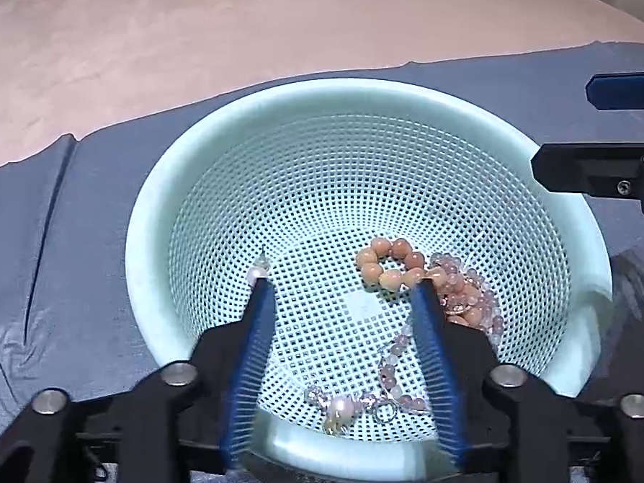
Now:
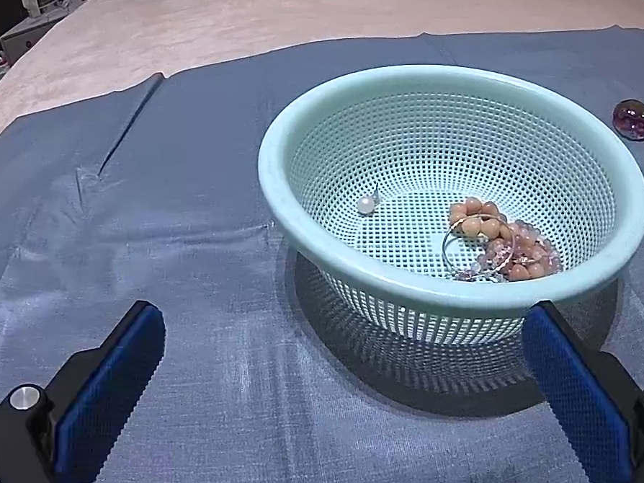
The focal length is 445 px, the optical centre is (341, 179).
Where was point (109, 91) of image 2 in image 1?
[2, 163]
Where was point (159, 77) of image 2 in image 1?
[70, 140]
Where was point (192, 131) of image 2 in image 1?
hidden
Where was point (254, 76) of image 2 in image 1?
hidden
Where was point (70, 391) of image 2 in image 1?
on the gripper
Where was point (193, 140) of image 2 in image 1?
hidden
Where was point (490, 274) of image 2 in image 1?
hidden
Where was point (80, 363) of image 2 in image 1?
on the gripper
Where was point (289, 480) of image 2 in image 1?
out of view
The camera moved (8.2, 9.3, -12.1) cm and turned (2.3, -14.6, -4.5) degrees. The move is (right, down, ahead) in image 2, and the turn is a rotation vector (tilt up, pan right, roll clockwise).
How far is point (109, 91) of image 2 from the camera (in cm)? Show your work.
Match in image 1: (2, 163)
Lens distortion: too large to triangulate
Depth by eye ≈ 51.9 cm
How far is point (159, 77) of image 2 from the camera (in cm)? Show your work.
Match in image 1: (70, 140)
Lens distortion: too large to triangulate
Depth by eye ≈ 50.6 cm
